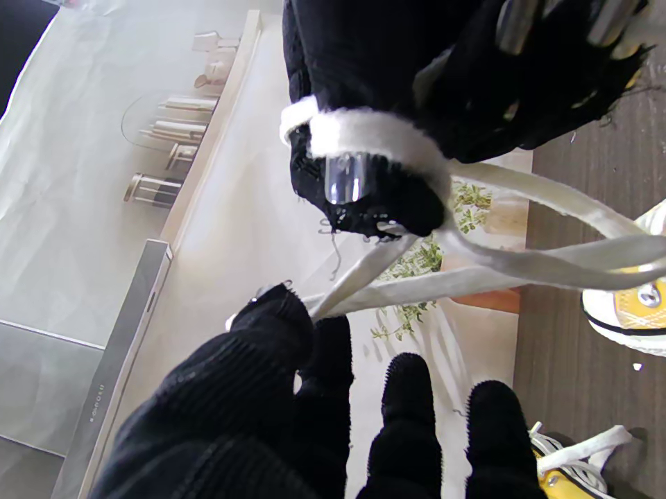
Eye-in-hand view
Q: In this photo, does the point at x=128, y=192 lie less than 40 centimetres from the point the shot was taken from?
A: no
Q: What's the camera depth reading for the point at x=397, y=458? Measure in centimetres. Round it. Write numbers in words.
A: ten centimetres
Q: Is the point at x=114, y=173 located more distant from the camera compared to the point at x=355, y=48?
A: yes
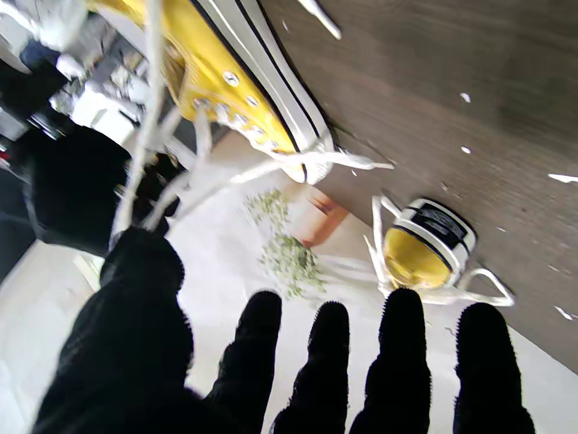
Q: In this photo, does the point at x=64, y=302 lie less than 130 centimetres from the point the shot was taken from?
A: yes
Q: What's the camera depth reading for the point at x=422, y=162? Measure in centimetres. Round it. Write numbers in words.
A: twenty-three centimetres
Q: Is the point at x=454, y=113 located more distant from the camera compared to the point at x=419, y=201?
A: no
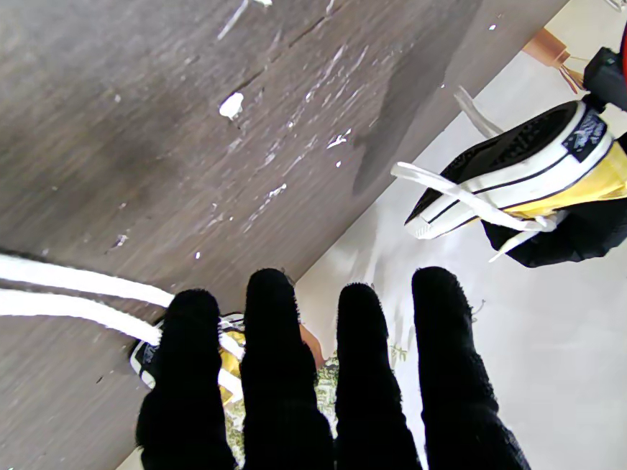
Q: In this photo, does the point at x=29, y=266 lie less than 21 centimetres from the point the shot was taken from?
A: yes
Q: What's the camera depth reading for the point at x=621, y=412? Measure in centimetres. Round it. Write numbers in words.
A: fifty-one centimetres
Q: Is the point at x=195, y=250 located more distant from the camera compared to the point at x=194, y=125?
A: yes
